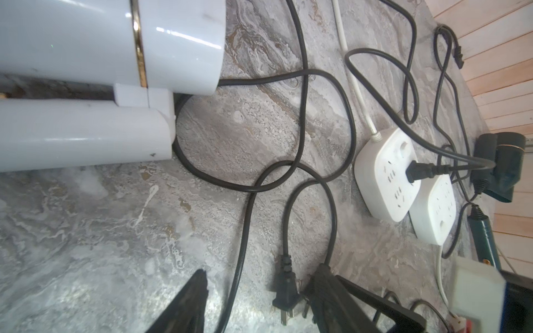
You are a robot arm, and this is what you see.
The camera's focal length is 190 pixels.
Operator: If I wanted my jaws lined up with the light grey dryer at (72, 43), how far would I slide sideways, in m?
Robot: Roughly 0.074 meters to the left.
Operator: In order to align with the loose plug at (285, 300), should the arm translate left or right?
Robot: Easy: right.
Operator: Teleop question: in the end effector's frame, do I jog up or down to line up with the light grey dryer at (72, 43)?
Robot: You'd move up.
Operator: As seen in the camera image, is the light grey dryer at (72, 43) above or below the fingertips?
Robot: In the camera image, the light grey dryer at (72, 43) is above the fingertips.
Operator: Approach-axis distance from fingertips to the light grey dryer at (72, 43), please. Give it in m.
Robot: Approx. 0.024 meters.
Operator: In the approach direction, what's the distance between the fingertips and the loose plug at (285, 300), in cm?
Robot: Approx. 3.4 centimeters.
